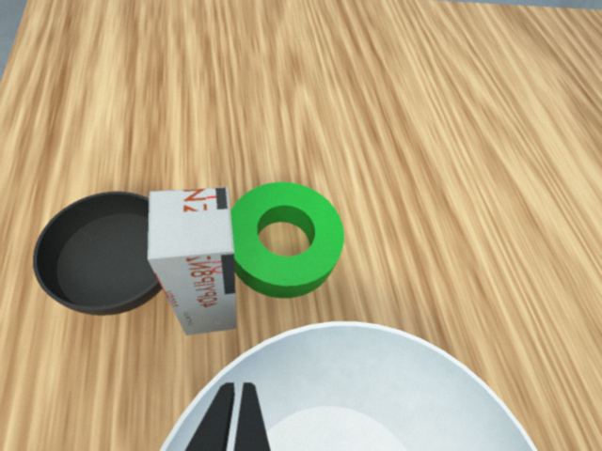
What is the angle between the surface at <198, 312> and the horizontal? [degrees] 90 deg.
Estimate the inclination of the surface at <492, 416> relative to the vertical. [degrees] 9 deg.
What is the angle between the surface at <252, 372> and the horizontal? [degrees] 69 deg.
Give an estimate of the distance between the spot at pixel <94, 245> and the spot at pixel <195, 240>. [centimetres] 11.6 centimetres.
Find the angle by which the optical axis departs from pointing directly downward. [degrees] 31 deg.
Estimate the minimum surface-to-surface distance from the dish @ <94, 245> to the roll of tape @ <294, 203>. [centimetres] 2.5 centimetres.
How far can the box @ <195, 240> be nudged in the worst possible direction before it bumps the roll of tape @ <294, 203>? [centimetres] 0.5 centimetres.
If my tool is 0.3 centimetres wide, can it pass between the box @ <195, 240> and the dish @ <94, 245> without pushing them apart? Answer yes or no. Yes.
